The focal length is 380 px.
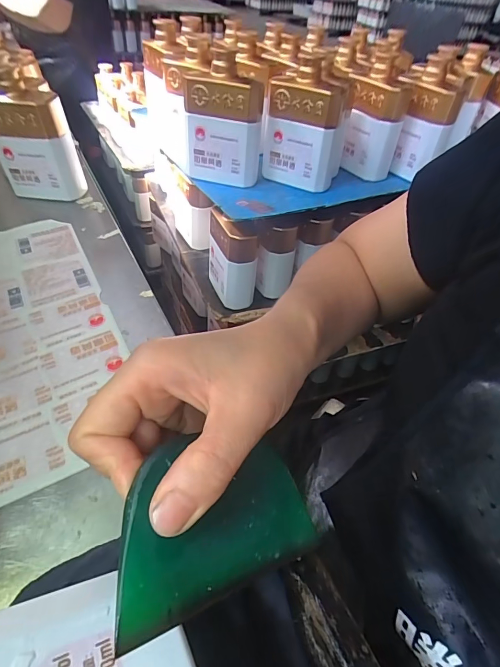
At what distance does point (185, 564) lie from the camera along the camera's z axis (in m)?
0.136

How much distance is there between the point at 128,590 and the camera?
124 millimetres

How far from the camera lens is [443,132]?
58.4 cm

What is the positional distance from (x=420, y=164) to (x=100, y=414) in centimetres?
65.7

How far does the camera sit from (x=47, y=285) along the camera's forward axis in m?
0.455

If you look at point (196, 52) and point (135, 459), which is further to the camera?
point (196, 52)

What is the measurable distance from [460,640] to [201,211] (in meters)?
0.674

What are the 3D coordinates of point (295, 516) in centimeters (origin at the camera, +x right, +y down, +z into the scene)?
(2.1, 8.4, 17.4)

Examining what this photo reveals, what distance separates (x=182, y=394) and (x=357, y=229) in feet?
0.808

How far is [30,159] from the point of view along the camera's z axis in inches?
21.33

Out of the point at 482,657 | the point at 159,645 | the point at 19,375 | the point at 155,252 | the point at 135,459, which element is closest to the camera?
the point at 159,645

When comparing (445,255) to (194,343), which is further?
(445,255)

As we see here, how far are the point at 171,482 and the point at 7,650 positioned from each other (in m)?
0.060

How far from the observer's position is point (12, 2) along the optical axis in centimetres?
138.7

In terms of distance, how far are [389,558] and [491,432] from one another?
0.104 metres

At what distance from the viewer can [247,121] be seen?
519mm

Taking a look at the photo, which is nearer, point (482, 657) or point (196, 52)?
point (482, 657)

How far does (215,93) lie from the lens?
1.662ft

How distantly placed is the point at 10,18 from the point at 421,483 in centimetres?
207.5

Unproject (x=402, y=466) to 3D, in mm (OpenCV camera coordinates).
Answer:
(86, 75, 215)

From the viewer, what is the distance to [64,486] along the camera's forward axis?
0.966 feet

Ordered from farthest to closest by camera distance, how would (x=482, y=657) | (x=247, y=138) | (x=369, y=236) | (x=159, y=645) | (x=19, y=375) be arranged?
1. (x=247, y=138)
2. (x=19, y=375)
3. (x=369, y=236)
4. (x=482, y=657)
5. (x=159, y=645)

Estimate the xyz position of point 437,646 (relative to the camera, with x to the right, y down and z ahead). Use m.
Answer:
(0.102, 0.171, 0.208)
